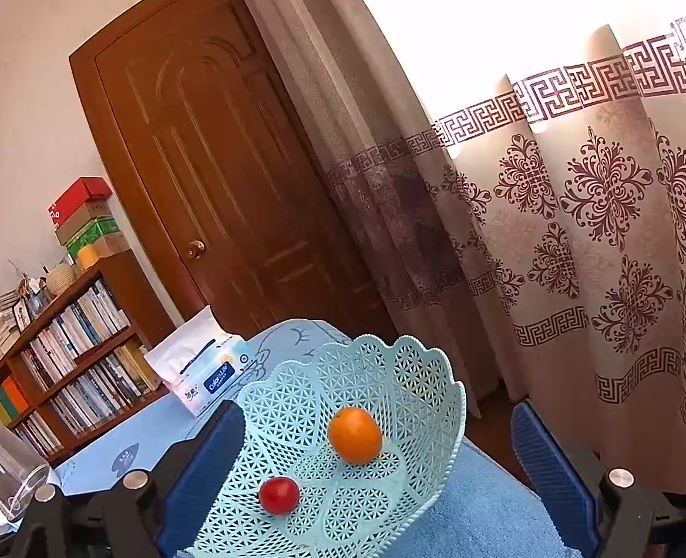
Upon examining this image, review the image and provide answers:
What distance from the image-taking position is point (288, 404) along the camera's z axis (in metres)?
0.303

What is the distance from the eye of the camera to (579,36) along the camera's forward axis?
26.8cm

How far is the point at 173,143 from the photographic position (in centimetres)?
124.0

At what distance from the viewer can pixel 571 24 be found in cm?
26.7

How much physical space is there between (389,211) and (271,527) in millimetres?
810

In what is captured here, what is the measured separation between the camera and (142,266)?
1.322 metres

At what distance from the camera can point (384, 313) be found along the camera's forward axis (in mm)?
1434

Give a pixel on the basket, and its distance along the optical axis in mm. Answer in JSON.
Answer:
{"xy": [273, 555], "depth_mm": 176}

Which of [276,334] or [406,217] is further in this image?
[406,217]

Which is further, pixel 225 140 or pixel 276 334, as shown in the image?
pixel 225 140

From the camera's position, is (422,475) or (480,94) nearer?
(422,475)

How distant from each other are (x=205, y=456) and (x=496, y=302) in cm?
92.5

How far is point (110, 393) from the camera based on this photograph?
1244 mm

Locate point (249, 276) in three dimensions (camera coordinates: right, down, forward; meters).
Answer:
(-0.366, -0.012, 1.382)

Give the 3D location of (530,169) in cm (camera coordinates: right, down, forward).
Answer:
(29.9, -18.5, 51.3)

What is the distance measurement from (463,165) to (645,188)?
0.298 meters

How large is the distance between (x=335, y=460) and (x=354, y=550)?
88 mm

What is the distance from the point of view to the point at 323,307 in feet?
4.672
